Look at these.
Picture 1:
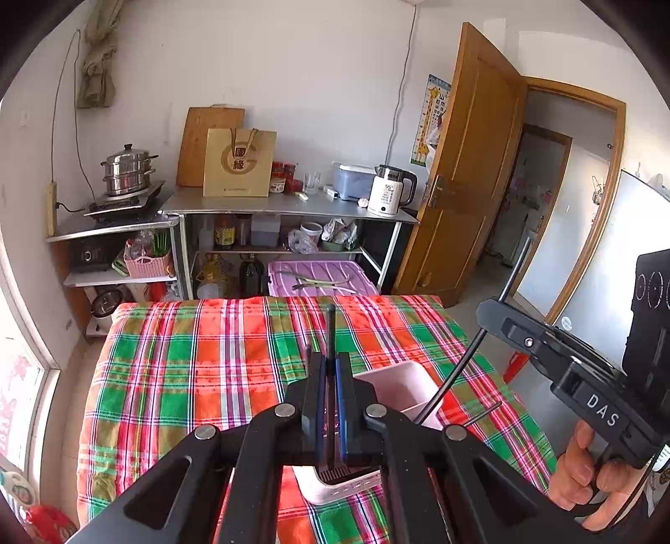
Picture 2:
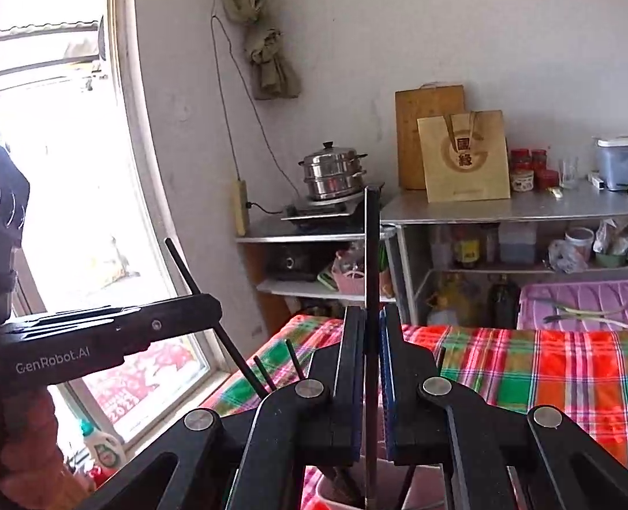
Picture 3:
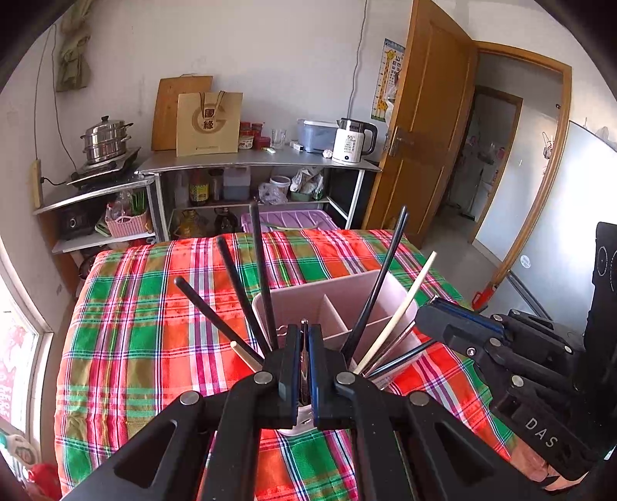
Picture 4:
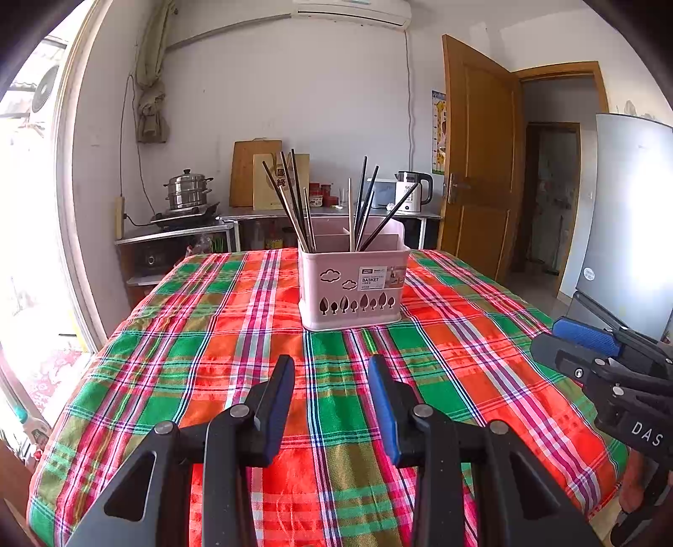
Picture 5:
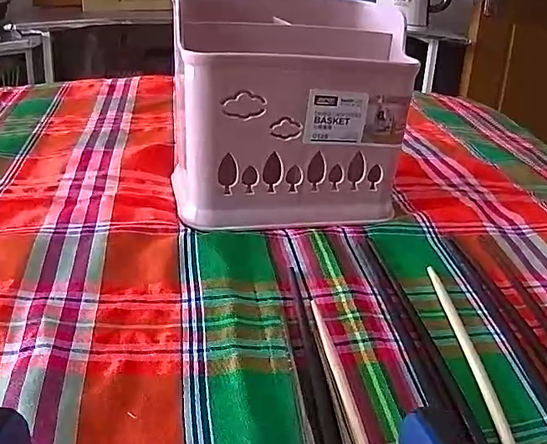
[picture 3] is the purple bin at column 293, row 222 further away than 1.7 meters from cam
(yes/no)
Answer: No
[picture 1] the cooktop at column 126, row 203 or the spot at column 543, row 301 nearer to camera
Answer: cooktop at column 126, row 203
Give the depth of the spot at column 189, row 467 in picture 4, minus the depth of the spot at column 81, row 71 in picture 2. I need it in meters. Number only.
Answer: -2.003
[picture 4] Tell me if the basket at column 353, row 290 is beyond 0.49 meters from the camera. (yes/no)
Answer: No
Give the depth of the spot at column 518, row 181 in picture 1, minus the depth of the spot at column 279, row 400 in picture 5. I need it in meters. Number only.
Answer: 2.360
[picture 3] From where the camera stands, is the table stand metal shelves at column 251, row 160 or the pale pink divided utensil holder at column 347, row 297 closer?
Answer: pale pink divided utensil holder
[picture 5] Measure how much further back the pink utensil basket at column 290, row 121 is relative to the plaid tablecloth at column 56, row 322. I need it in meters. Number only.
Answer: 0.074
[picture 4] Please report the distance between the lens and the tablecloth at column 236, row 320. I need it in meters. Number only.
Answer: 0.358
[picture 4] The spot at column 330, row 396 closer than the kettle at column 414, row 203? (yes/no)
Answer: Yes
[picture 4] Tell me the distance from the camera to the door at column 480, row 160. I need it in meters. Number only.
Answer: 1.241
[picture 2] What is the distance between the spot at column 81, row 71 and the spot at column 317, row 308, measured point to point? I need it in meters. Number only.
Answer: 2.516
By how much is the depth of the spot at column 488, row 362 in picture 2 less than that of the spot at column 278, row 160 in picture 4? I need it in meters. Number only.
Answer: 0.761
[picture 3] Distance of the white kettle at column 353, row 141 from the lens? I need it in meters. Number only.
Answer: 1.006
